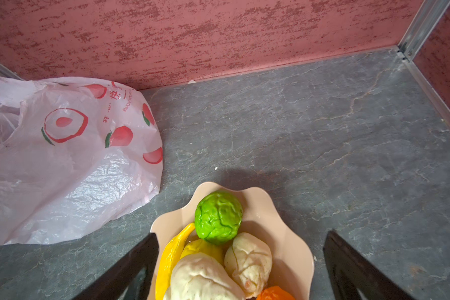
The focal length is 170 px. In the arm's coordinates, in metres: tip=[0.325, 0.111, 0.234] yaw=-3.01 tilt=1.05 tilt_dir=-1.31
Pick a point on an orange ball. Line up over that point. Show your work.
Orange ball: pixel (275, 292)
Going straight down, the gripper lands at: (264, 254)
Gap right in the image ≈ 0.011 m
Gap up in the image ≈ -0.036 m
Image right, in the arm's axes = (cos(yaw), sin(yaw)) = (cos(-3.01), sin(-3.01)) = (-0.991, -0.131)
Image up, in the arm's axes = (-sin(yaw), cos(yaw)) = (0.131, -0.991)
Move = gap right * image right + gap up * image up = 0.011 * (-0.991, -0.131) + (-0.036) * (0.131, -0.991) = (-0.016, 0.034) m
New position = tip + move = (0.325, 0.111) + (-0.016, 0.034) = (0.309, 0.145) m
Length of the move = sqrt((-0.016)^2 + 0.034^2) = 0.038 m
Lined up before moving (within 0.02 m)? 0.038 >= 0.02, so no
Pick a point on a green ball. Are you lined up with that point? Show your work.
Green ball: pixel (219, 212)
Going straight down, the gripper lands at: (264, 254)
Gap right in the image ≈ -0.052 m
Gap up in the image ≈ 0.045 m
Image right, in the arm's axes = (cos(yaw), sin(yaw)) = (cos(-3.01), sin(-3.01)) = (-0.991, -0.131)
Image up, in the arm's axes = (-sin(yaw), cos(yaw)) = (0.131, -0.991)
Move = gap right * image right + gap up * image up = -0.052 * (-0.991, -0.131) + 0.045 * (0.131, -0.991) = (0.057, -0.038) m
New position = tip + move = (0.325, 0.111) + (0.057, -0.038) = (0.382, 0.073) m
Length of the move = sqrt(0.057^2 + (-0.038)^2) = 0.069 m
Lined up (within 0.02 m)? 0.069 >= 0.02, so no
